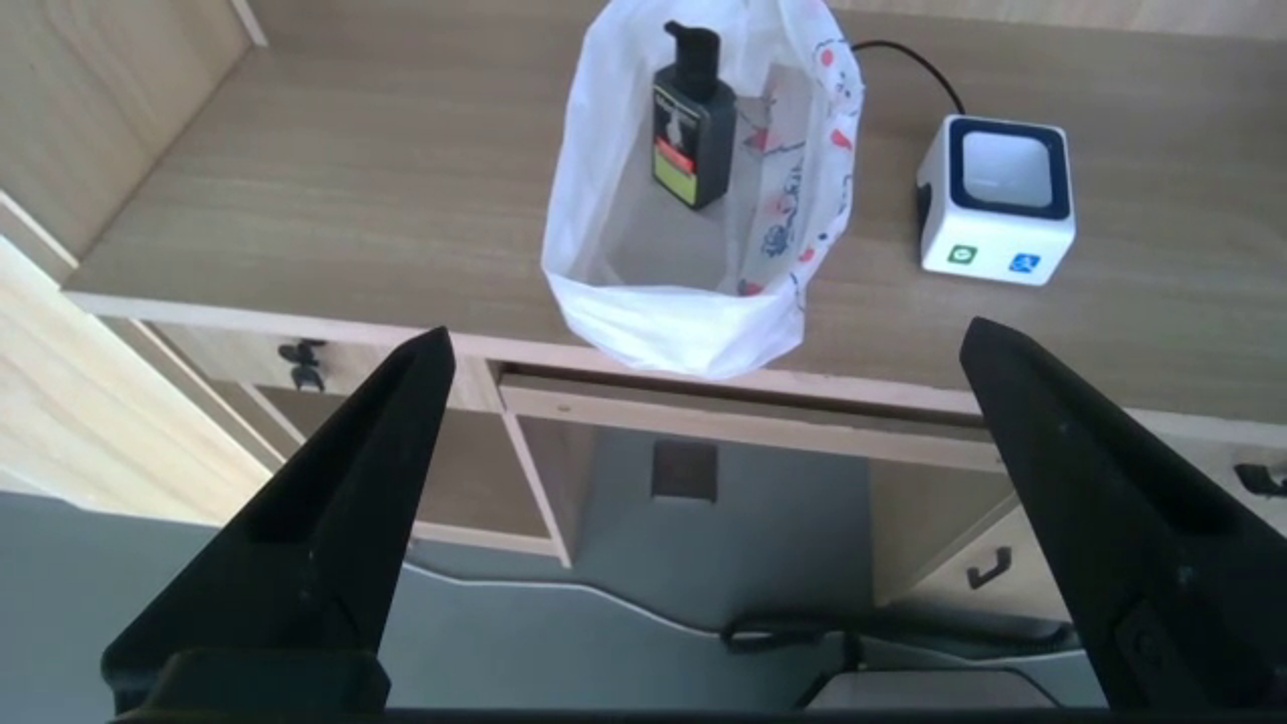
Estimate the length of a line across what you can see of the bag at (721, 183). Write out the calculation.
Actual size ≈ 19.2 cm
Edges: (557, 163), (850, 199)
Apparent size = sqrt((850 - 557)^2 + (199 - 163)^2) = 295 px
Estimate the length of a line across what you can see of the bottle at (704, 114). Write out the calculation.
Actual size ≈ 6.1 cm
Edges: (654, 114), (734, 114)
Apparent size = 734 - 654 = 80 px
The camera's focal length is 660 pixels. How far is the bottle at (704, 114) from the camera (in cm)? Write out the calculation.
Depth = focal length * actual size / apparent size = 660 * 6.1 / 80 = 50.3 cm
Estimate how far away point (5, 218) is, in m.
0.457
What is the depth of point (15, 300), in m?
0.527
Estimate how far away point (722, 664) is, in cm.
100.2
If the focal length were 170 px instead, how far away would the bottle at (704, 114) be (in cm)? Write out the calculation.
Depth = focal length * actual size / apparent size = 170 * 6.1 / 80 = 13.0 cm
